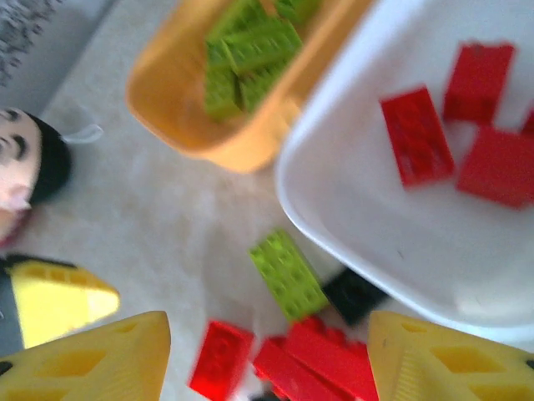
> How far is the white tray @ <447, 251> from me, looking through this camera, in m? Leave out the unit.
0.205
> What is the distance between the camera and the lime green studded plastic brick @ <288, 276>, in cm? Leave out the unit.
22.6
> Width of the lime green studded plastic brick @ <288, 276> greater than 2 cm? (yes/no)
Yes
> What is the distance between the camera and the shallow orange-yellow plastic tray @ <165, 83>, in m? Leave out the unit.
0.326
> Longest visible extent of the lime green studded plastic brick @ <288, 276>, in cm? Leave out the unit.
6.1
